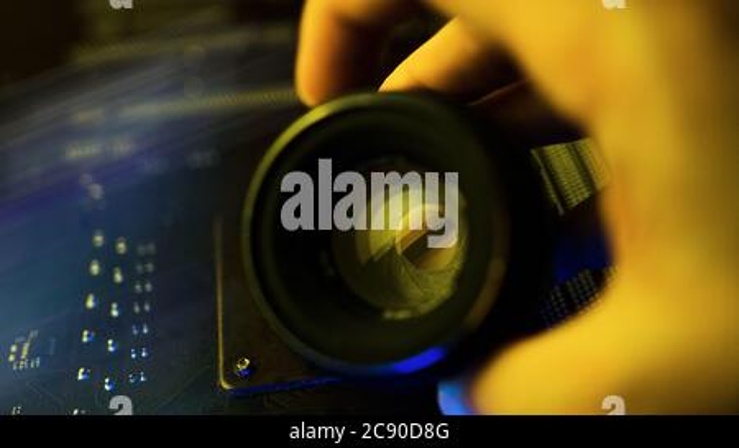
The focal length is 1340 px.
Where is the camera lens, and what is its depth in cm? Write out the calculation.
Location: (394, 258)
Opposite edges: (289, 343), (473, 120)
Apparent size = √((473 - 289)² + (343 - 120)²) = 289 px
Real size ≈ 5.1 cm
Distance from the camera = focal length · real size / apparent size = 1340 · 5.1 / 289 = 23.6 cm
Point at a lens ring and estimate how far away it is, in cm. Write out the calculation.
Location: (352, 320)
Opposite edges: (325, 366), (431, 100)
Apparent size = √((431 - 325)² + (366 - 100)²) = 286 px
Real size ≈ 4.9 cm
Distance from the camera = focal length · real size / apparent size = 1340 · 4.9 / 286 = 23.0 cm
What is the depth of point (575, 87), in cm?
24.1
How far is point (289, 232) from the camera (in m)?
0.24
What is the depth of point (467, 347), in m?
0.22
